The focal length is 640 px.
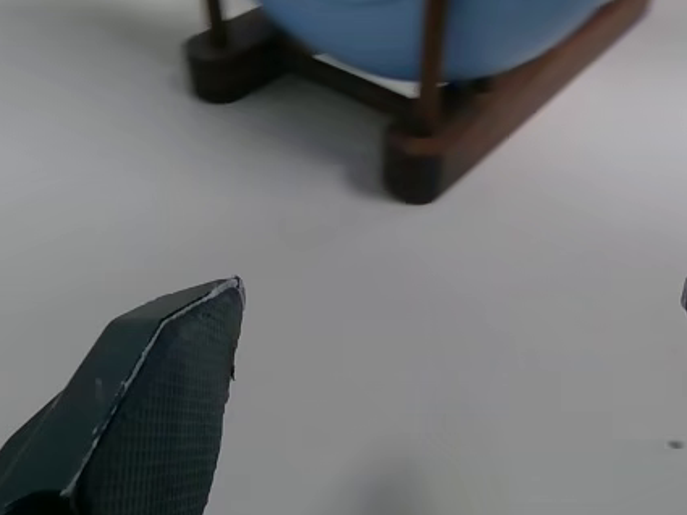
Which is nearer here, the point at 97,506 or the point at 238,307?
the point at 97,506

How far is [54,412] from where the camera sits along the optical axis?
0.07m

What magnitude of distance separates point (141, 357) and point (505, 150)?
18.7 cm

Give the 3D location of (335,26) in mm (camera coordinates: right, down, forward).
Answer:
(-3, -78, 215)

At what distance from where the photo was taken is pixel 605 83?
0.877 ft

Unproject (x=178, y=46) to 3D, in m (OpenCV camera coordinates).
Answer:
(-0.071, -0.093, 0.285)

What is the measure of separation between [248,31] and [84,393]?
219 millimetres

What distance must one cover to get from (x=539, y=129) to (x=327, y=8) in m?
0.09

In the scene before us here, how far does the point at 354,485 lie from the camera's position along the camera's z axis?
5.38 inches

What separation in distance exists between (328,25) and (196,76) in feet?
0.20

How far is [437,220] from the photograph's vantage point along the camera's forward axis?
0.671 ft

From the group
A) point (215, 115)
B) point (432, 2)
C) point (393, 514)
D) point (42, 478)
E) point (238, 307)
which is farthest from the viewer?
point (215, 115)

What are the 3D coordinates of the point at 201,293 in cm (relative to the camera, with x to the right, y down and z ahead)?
(-2.0, 0.5, 9.2)

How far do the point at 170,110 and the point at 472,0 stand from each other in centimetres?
12.6

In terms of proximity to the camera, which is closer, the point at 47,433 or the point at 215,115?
the point at 47,433

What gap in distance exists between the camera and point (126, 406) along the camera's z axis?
0.07 metres

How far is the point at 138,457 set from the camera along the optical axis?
0.223 ft

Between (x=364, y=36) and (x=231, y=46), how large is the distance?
0.212 feet

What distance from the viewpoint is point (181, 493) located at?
7.8 cm

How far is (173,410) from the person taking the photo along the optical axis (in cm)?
7.7

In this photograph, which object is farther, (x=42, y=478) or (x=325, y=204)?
(x=325, y=204)

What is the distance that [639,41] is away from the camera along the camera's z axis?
0.29 meters

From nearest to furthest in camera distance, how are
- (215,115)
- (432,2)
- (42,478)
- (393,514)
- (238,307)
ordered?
(42,478), (238,307), (393,514), (432,2), (215,115)
